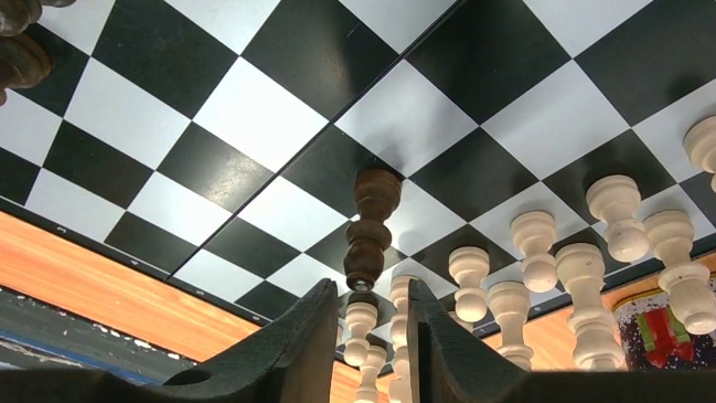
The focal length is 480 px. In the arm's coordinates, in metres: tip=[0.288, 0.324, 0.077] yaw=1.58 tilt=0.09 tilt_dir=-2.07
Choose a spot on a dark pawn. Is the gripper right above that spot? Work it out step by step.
Dark pawn: at (13, 57)
Where the gripper would land: (382, 205)
Offset right in the picture ≈ -0.100 m
Offset up in the picture ≈ 0.059 m
Picture right, in the arm's axes = (cos(yaw), sin(yaw)) = (cos(1.58), sin(1.58)) = (-0.009, 1.000)
Picture up, in the arm's axes = (-sin(yaw), cos(yaw)) = (-1.000, -0.009)
Move = offset right × picture right + offset up × picture up = -0.100 × (-0.009, 1.000) + 0.059 × (-1.000, -0.009) = (-0.058, -0.101) m
Target = tip + move = (0.288, 0.324) + (-0.058, -0.101) = (0.230, 0.223) m
Distance to move = √((-0.058)² + (-0.101)²) = 0.116 m
Lined up (within 0.02 m)? 0.116 ≥ 0.02, so no
